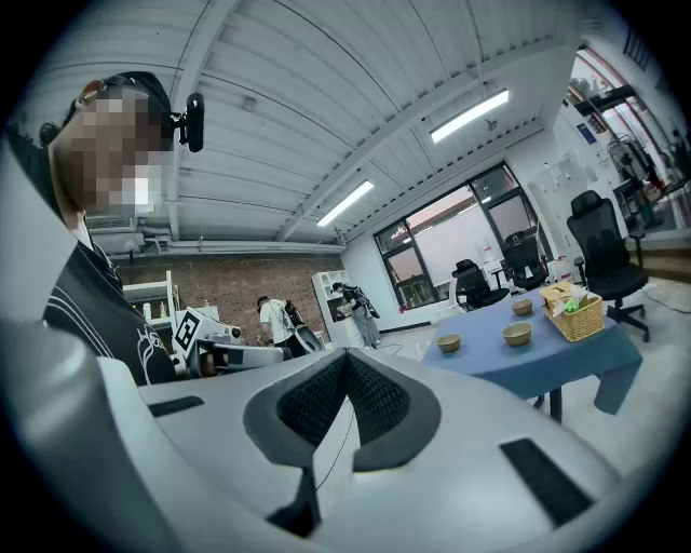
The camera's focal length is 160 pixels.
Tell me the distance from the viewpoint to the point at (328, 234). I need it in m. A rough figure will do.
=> Approximately 4.15m.
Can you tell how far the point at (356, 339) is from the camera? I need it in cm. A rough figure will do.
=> Estimated at 317cm.
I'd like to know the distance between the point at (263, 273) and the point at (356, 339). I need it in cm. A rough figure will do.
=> It's about 225cm.
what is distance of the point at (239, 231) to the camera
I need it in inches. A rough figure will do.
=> The camera is 103in from the point at (239, 231).
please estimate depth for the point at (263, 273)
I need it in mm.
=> 2879mm or so.
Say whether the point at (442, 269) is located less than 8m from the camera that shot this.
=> Yep
